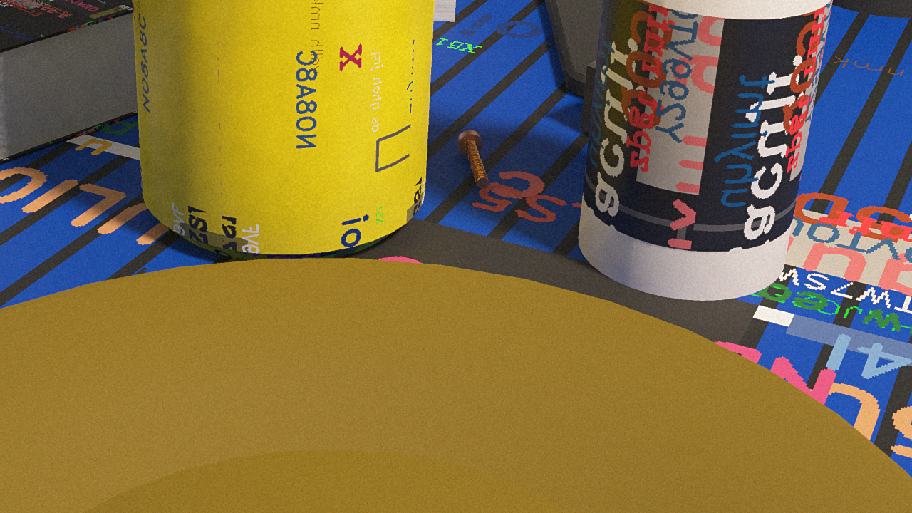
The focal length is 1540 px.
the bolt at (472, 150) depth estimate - 48 centimeters
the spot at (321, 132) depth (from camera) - 40 centimeters
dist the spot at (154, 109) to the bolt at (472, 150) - 11 centimeters
